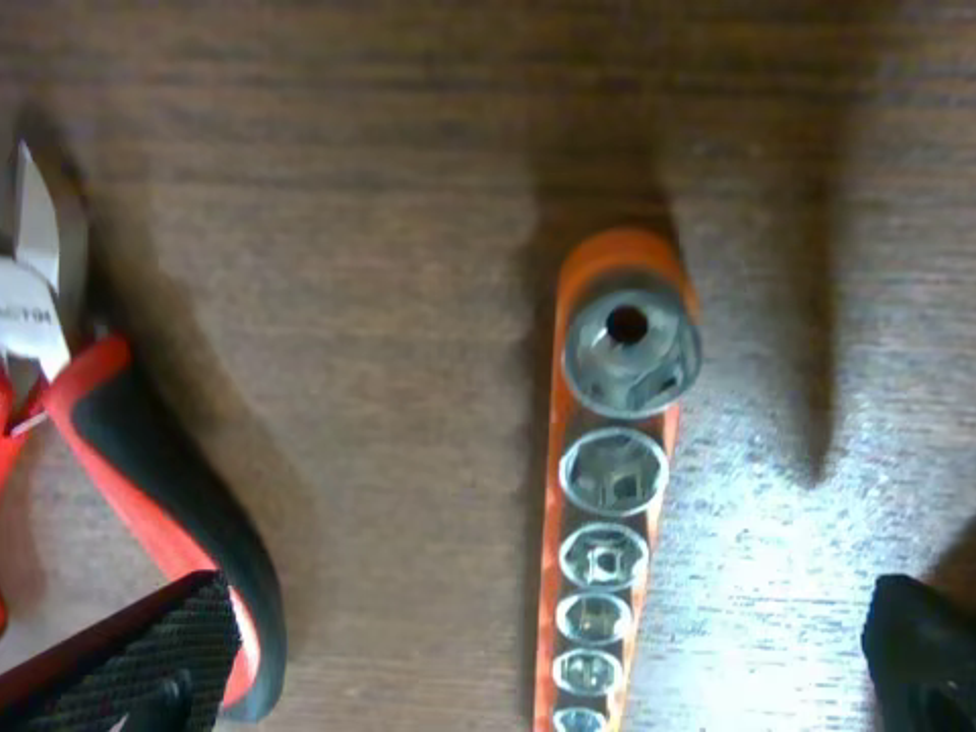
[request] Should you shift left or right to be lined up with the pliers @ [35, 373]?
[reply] left
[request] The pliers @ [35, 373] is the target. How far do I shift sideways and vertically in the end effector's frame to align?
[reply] 7.4 cm to the left, 3.0 cm up
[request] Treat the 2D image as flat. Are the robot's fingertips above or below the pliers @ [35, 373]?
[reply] below
